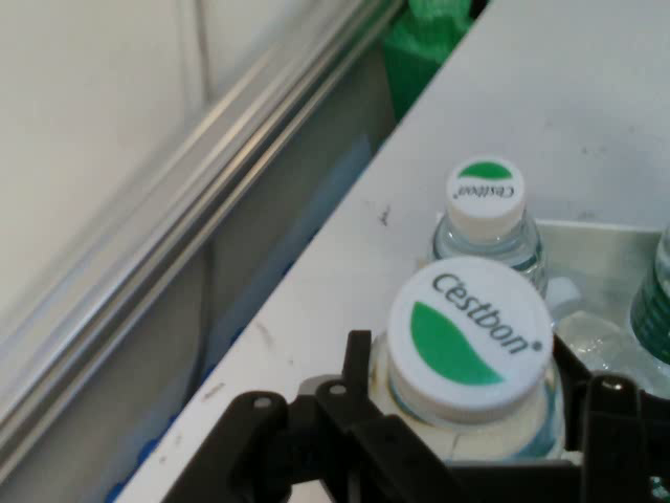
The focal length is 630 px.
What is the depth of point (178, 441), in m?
0.442
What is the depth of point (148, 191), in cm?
57.9
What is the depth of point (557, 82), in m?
0.522
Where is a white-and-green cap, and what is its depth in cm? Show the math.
Position in the image: (471, 340)
Edges: (388, 340), (552, 340)
Size in pixels = 552 - 388 = 164 px
True size ≈ 3.6 cm
Depth = focal length × true size / size in pixels = 630 × 3.6 / 164 = 13.8 cm
